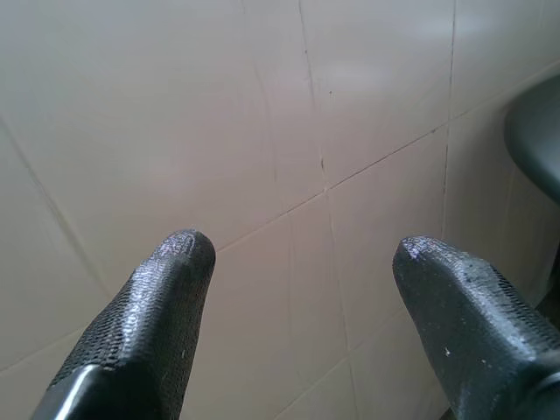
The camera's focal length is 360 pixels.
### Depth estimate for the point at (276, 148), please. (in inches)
~11 inches

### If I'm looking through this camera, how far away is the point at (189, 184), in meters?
~0.25 meters

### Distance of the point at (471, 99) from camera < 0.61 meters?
yes

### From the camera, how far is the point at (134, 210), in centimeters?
~23 centimeters

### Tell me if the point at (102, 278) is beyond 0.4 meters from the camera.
no

